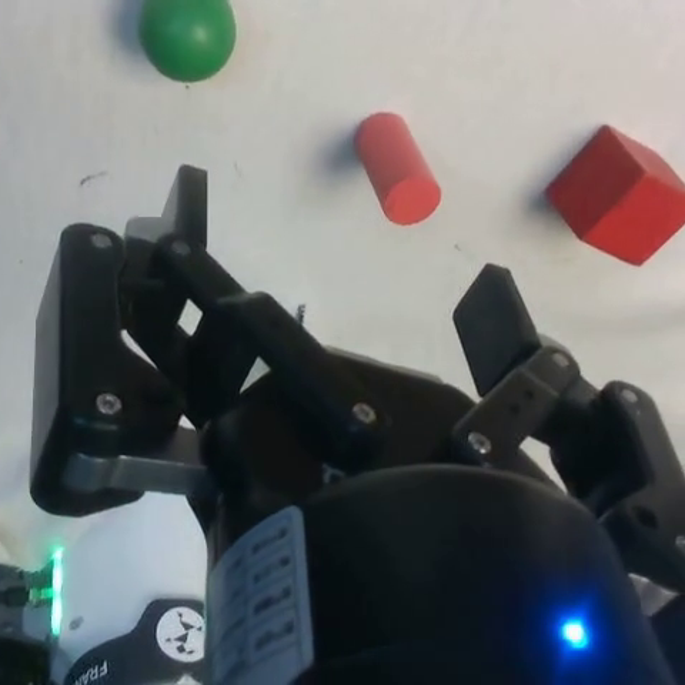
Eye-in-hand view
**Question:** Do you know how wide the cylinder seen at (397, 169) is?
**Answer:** about 2.7 centimeters

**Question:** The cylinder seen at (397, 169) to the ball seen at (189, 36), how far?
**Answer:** about 12.1 centimeters

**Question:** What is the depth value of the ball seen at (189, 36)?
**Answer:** about 37.1 centimeters

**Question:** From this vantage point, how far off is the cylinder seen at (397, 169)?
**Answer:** about 42.4 centimeters

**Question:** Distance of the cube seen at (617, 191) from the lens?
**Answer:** about 46.4 centimeters

